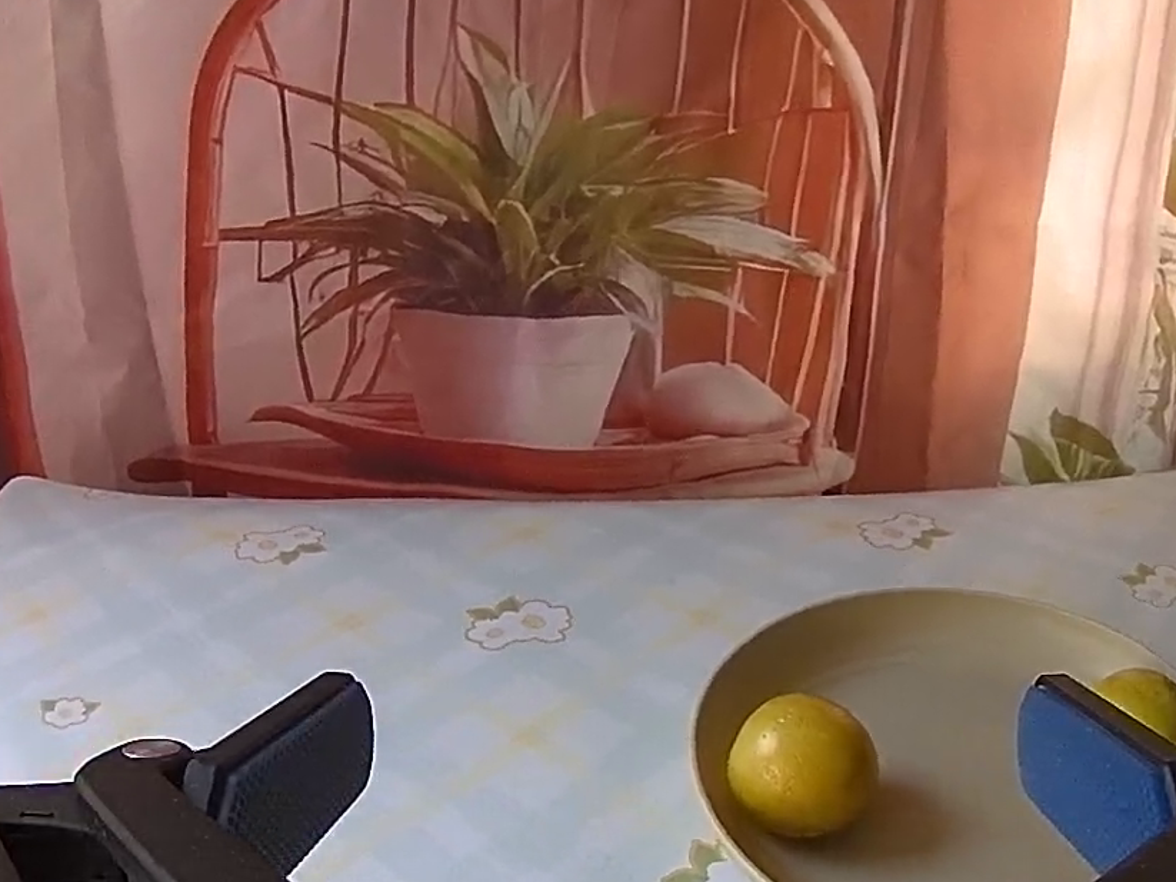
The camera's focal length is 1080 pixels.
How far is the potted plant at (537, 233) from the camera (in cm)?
62.7
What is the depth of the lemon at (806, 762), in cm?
33.2
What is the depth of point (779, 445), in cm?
67.0
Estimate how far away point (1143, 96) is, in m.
0.61
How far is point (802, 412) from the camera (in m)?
0.66
